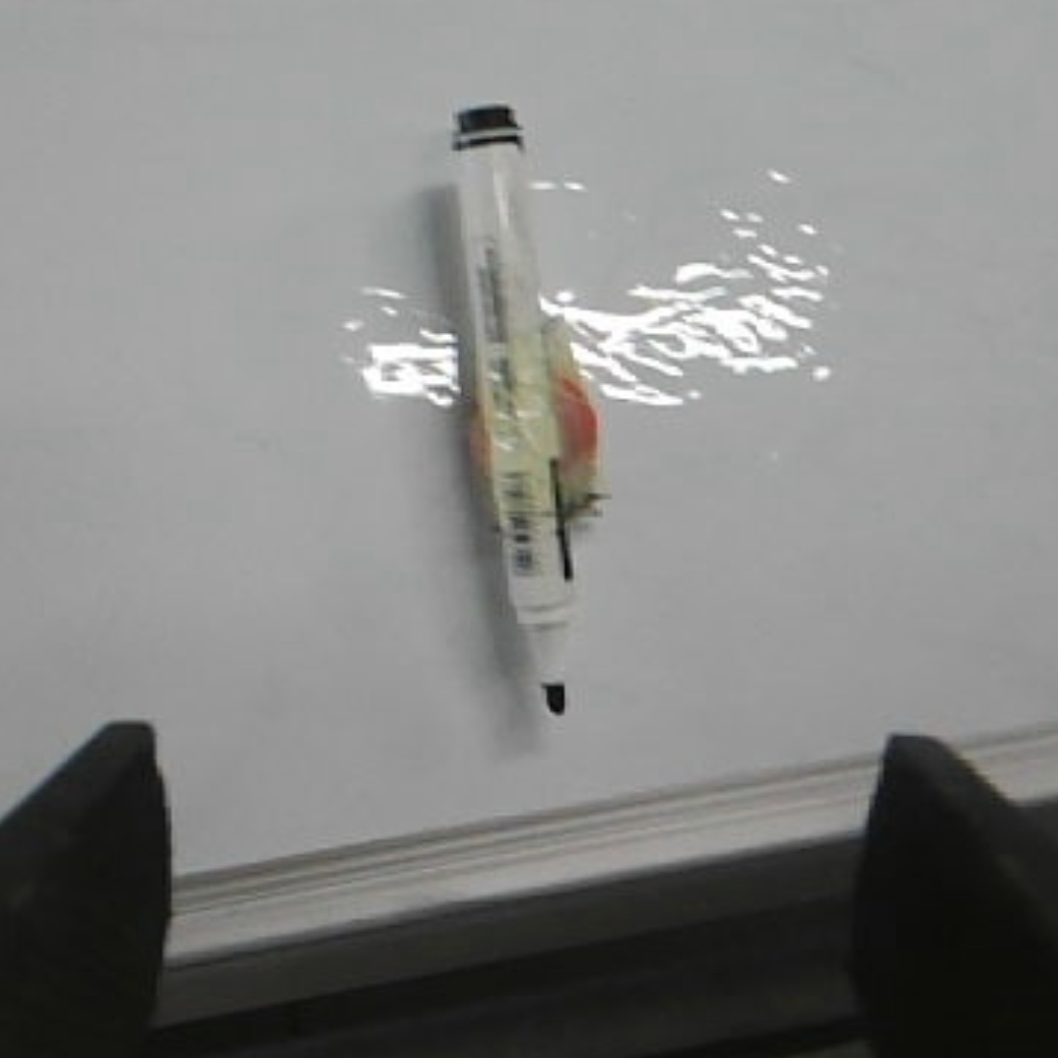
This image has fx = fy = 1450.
Okay, and how long is the marker?
approximately 5.3 inches
Give your best guess for how wide the marker is.
approximately 0.7 inches
Checking: how far is the marker from my camera right now?
approximately 12.4 inches
